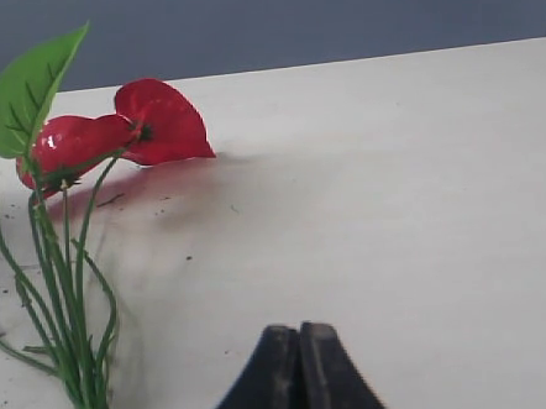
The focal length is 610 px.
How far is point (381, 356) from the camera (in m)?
0.336
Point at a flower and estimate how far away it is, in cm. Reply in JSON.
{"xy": [168, 125], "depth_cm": 48.7}
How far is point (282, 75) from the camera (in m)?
0.658
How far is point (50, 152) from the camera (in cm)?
45.1
